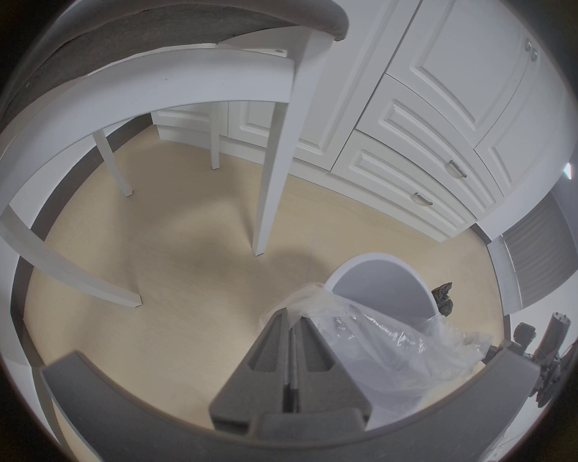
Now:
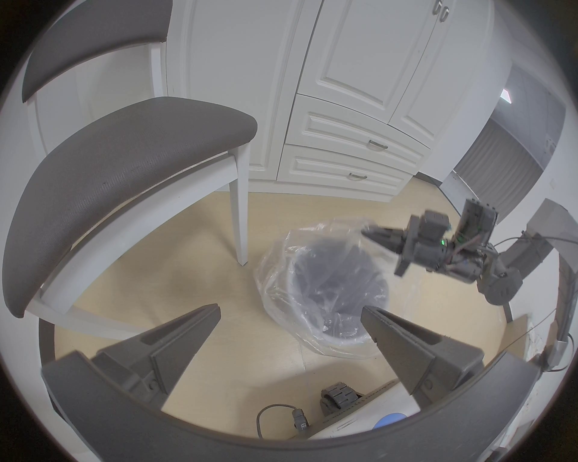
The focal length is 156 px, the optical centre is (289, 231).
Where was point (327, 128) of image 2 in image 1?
[409, 127]
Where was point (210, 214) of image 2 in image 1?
[242, 184]
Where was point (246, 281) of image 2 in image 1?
[252, 276]
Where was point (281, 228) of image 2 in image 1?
[317, 228]
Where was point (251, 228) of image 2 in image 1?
[282, 215]
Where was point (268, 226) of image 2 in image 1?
[304, 220]
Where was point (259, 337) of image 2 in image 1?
[239, 351]
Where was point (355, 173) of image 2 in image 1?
[421, 194]
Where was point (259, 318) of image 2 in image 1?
[249, 328]
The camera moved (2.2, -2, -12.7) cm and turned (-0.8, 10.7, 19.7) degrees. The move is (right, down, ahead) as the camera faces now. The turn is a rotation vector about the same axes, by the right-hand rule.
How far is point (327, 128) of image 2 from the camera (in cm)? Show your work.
Match in image 1: (409, 127)
Lens distortion: too large to triangulate
Depth by eye ≈ 50.1 cm
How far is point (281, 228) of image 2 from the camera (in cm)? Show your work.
Match in image 1: (317, 228)
Lens distortion: small
Corrected for the turn = (317, 228) rotated by (0.8, -10.7, -19.7) degrees = (285, 222)
Shift in y = 222 − 228 = -6 px, too small to triangulate
Depth by eye ≈ 63.4 cm
